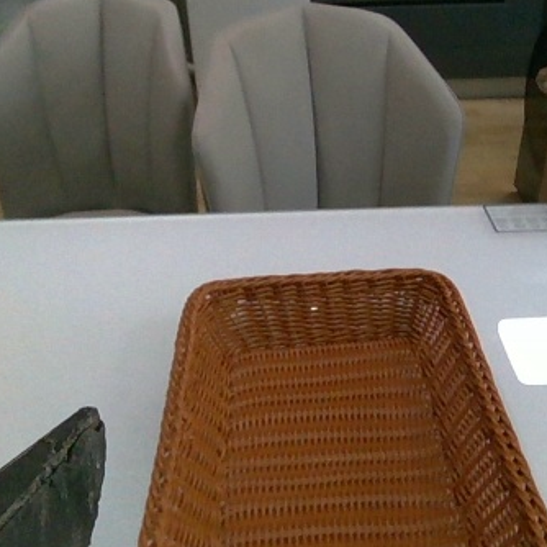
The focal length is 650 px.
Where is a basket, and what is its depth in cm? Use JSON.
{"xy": [344, 503], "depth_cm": 47.1}
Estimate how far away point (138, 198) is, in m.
1.451
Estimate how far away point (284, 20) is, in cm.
109.7
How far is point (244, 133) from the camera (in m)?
1.121
